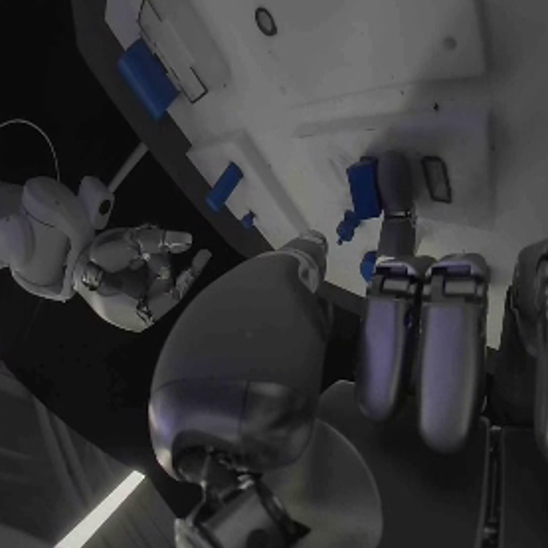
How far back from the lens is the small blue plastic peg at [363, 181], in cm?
around 11.8 centimeters
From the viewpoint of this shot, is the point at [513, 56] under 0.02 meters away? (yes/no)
no
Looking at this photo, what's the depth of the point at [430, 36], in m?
around 0.060 meters
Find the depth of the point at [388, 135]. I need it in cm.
around 10.3 centimeters
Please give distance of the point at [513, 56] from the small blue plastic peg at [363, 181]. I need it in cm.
around 7.8 centimeters
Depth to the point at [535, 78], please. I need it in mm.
around 47 millimeters
